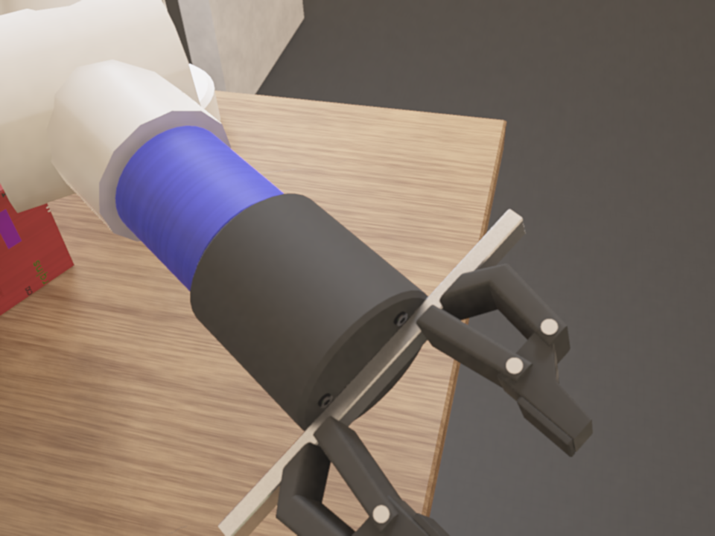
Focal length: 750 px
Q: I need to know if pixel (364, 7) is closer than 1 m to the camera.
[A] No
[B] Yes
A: A
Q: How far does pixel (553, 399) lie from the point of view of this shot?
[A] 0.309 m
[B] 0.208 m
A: B
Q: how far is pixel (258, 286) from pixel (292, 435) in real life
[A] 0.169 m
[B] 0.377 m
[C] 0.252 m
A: A
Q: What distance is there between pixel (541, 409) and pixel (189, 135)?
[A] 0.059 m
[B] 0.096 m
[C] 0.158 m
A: C
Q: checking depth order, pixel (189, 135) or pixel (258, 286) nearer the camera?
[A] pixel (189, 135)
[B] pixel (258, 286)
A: B
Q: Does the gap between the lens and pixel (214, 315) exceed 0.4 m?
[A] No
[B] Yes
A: A
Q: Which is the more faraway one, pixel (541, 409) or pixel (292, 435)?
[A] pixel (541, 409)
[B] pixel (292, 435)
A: B
